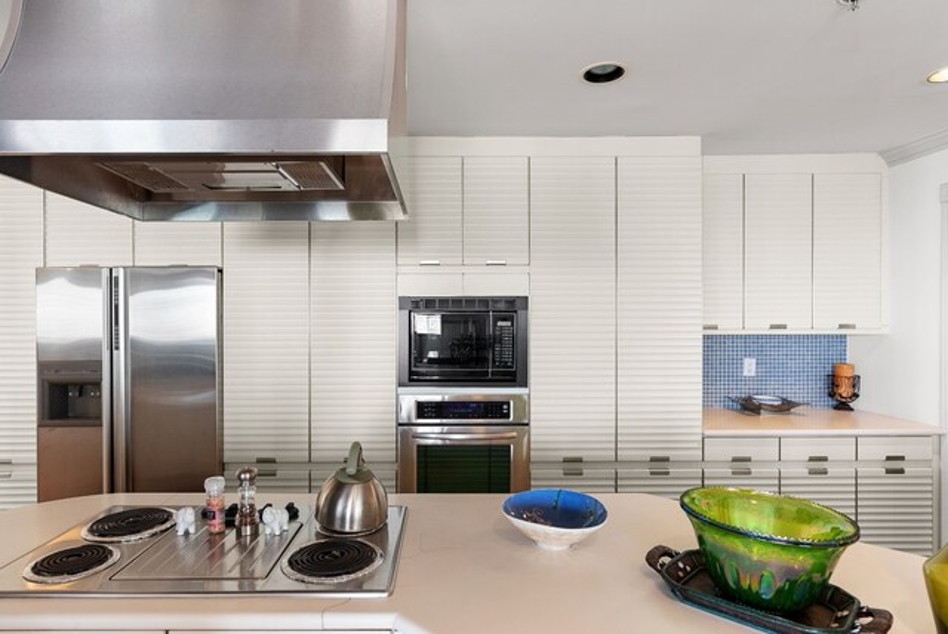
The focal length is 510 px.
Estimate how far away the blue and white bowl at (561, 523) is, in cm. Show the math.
Edge pixels: (502, 511), (607, 511)
Actual size ≈ 27.6 cm
Size in the image = 607 - 502 = 105 px
Depth = focal length · actual size / size in the image = 510 · 27.6 / 105 = 134.1 cm
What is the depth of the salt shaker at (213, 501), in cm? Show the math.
Edge pixels: (214, 475), (214, 534)
Actual size ≈ 15.6 cm
Size in the image = 534 - 475 = 59 px
Depth = focal length · actual size / size in the image = 510 · 15.6 / 59 = 134.8 cm
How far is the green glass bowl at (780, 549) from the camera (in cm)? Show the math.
Edge pixels: (680, 502), (860, 537)
Actual size ≈ 34.2 cm
Size in the image = √((860 - 680)² + (537 - 502)²) = 183 px
Depth = focal length · actual size / size in the image = 510 · 34.2 / 183 = 95.3 cm
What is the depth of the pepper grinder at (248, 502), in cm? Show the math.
Edge pixels: (246, 466), (246, 538)
Actual size ≈ 19.4 cm
Size in the image = 538 - 466 = 72 px
Depth = focal length · actual size / size in the image = 510 · 19.4 / 72 = 137.4 cm
